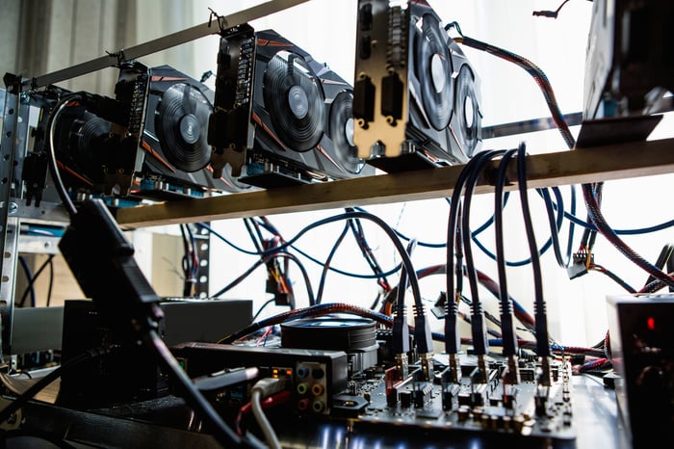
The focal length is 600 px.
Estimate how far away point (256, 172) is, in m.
0.59
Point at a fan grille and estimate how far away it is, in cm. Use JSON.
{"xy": [434, 72], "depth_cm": 53.2}
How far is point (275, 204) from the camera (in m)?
0.62
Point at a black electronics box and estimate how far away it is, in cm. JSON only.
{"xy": [132, 356], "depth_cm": 53.5}
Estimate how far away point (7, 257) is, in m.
0.66
